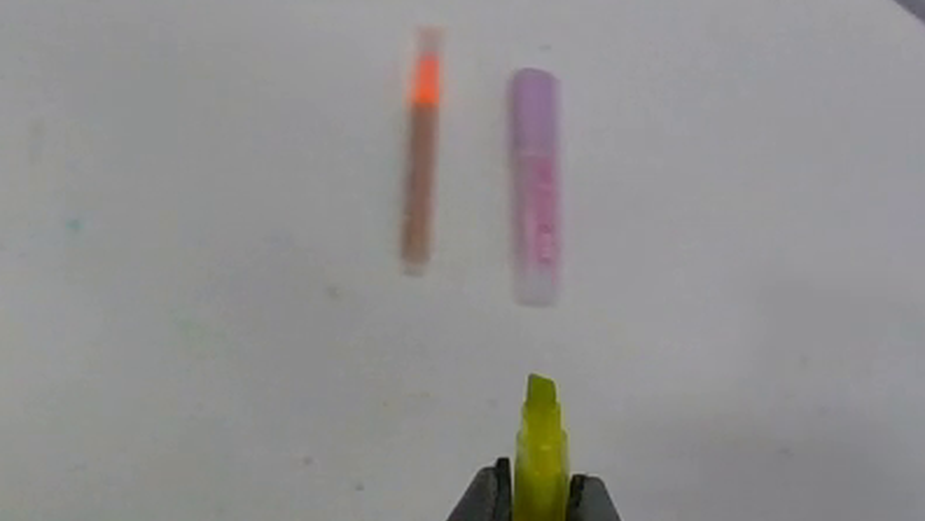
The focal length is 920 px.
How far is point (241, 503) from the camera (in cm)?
37.9
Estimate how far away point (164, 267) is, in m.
0.37
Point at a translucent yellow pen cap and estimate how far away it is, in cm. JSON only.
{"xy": [538, 501], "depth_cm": 14.3}
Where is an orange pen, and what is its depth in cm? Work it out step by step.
Pixel: (430, 40)
Endpoints: (414, 272), (430, 29)
Size in pixels = √((430 - 414)² + (272 - 29)²) = 244 px
Real size ≈ 12.2 cm
Distance = focal length · real size / size in pixels = 920 · 12.2 / 244 = 46.0 cm
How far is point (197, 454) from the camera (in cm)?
37.0
